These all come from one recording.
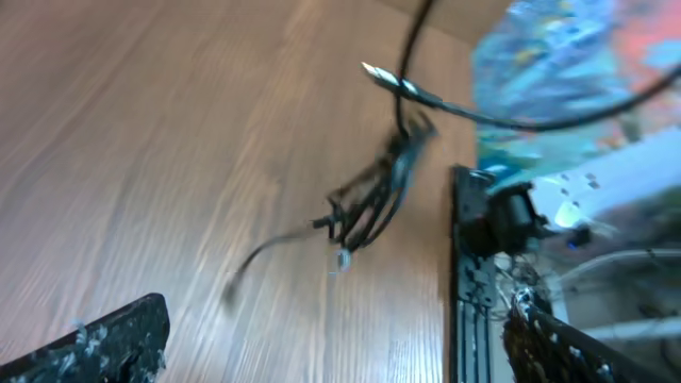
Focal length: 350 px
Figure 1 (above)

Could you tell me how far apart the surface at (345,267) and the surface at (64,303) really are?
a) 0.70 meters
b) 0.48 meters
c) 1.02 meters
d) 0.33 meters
d
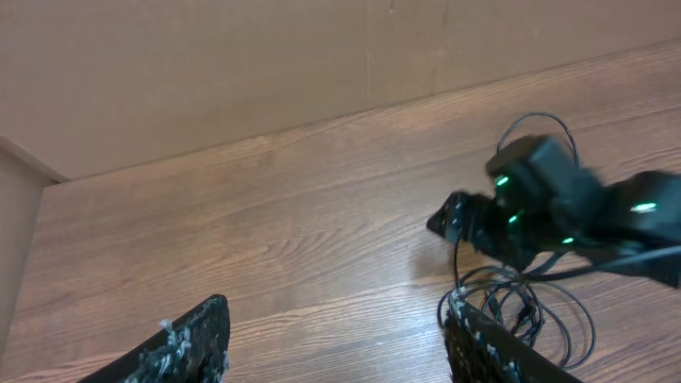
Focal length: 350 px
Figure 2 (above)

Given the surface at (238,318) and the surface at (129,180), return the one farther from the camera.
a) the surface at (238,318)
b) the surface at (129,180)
b
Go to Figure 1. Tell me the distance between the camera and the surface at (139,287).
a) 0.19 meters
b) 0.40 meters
b
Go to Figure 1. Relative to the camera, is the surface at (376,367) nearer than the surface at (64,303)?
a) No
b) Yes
a
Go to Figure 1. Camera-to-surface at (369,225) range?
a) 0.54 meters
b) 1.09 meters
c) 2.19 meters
a
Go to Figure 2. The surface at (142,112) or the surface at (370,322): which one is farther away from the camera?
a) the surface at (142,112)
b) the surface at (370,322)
a
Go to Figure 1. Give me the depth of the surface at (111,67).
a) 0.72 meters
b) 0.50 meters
b
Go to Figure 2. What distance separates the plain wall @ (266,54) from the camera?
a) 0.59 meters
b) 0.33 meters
a
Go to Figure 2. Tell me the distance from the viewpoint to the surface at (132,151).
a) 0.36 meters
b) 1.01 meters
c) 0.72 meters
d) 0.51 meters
c
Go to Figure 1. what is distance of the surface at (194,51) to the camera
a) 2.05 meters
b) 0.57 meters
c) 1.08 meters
b
